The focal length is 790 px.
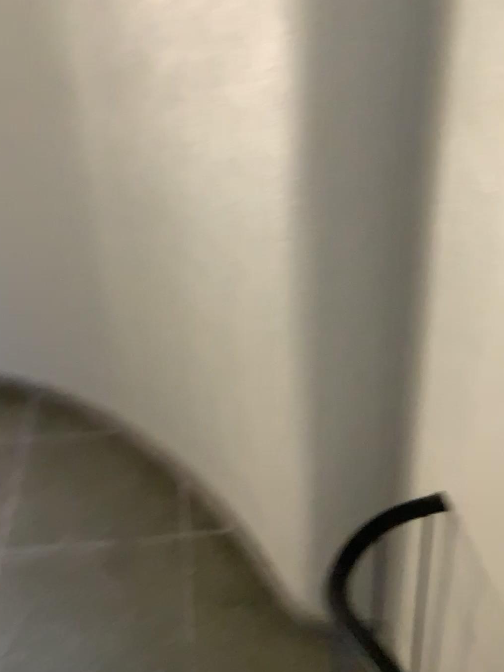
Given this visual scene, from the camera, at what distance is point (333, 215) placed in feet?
6.63

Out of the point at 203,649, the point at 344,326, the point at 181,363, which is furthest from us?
the point at 181,363

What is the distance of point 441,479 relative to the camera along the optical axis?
1959 mm

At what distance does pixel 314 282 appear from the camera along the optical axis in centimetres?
215

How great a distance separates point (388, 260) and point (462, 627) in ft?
2.89

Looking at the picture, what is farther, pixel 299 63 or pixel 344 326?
pixel 344 326

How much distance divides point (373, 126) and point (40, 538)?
6.96 feet

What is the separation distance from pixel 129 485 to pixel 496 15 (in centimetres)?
253

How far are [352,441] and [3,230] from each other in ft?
6.46

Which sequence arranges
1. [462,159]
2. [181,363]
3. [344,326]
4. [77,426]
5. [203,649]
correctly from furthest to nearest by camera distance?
[77,426], [181,363], [203,649], [344,326], [462,159]

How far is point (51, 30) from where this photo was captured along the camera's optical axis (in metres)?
2.80

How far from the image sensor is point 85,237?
3225mm

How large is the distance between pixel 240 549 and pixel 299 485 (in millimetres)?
666

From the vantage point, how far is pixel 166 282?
2923 mm

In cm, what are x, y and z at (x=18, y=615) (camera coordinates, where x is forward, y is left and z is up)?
(283, 82, -98)

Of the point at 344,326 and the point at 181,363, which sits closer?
the point at 344,326

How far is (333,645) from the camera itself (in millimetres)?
2519

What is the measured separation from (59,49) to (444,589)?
2.19m

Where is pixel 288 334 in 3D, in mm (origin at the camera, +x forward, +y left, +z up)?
(2279, -104, 6)

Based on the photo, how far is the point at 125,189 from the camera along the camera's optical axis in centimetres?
290

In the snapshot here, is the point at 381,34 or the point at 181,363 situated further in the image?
the point at 181,363

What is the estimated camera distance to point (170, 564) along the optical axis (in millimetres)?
3011

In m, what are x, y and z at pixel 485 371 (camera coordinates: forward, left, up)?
(1.62, -0.46, -0.07)
